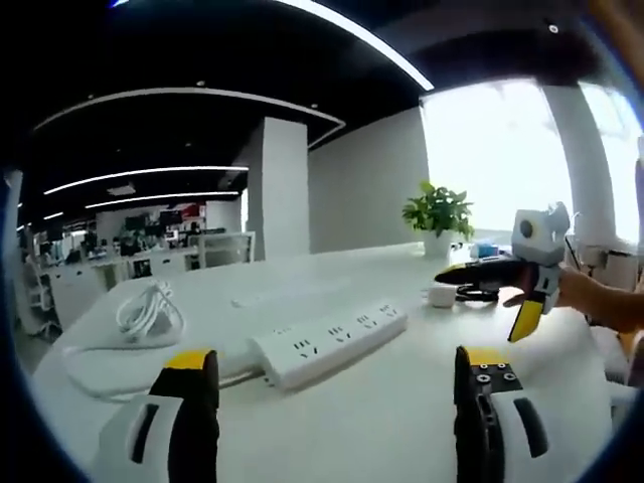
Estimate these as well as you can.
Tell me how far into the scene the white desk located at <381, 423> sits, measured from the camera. 12.3 cm.
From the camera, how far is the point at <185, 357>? 7.8 cm.
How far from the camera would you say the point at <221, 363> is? 19.7 cm.
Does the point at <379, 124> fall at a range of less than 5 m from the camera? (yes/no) Yes.
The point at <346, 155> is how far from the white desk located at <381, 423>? 352.5 cm.
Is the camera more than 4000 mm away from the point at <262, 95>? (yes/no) No.
